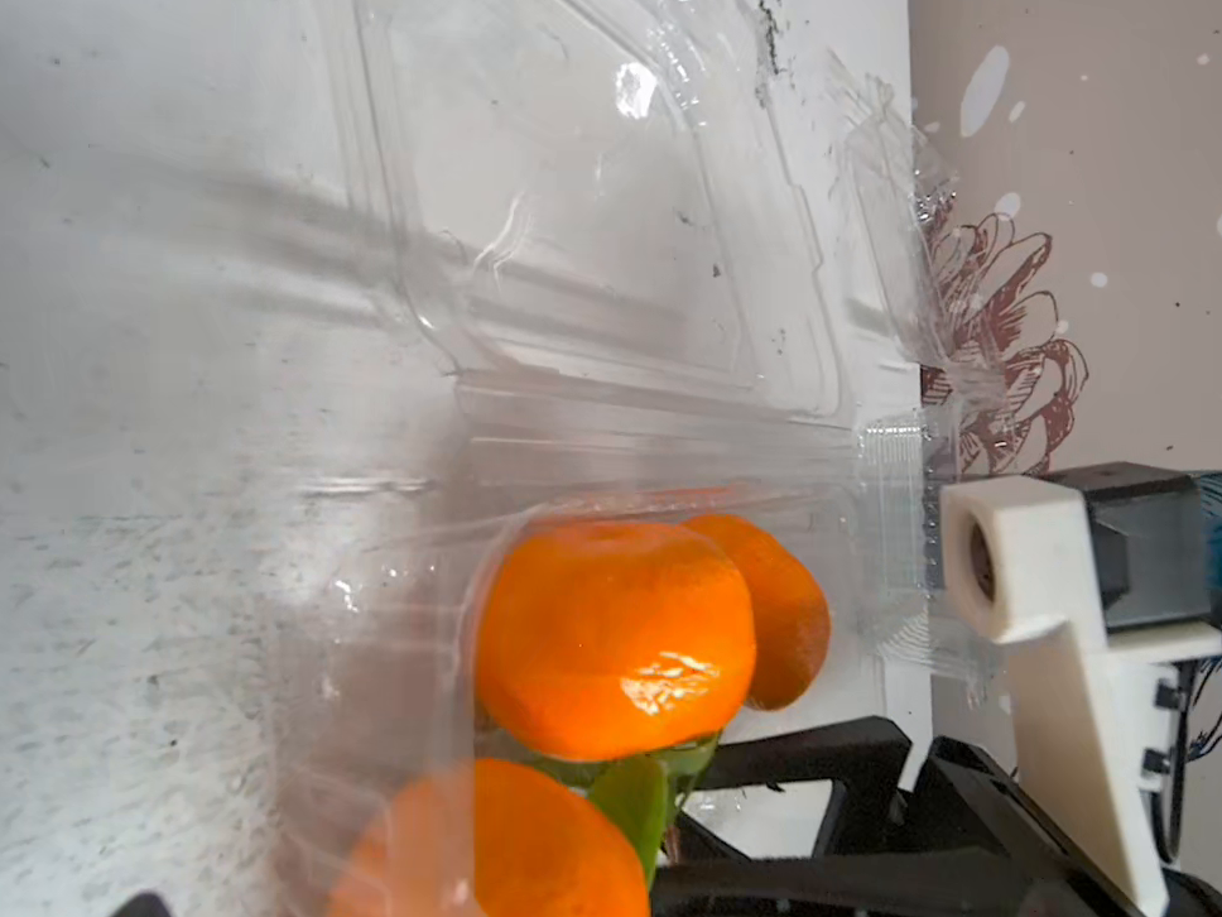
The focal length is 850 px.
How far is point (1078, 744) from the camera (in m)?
0.189
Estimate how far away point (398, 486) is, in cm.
18.9
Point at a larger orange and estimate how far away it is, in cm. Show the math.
Pixel: (615, 634)
Opposite edges: (477, 641), (755, 641)
Apparent size = 755 - 477 = 278 px
True size ~ 6.0 cm
Distance = focal length * true size / apparent size = 850 * 6.0 / 278 = 18.3 cm
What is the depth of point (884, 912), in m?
0.169
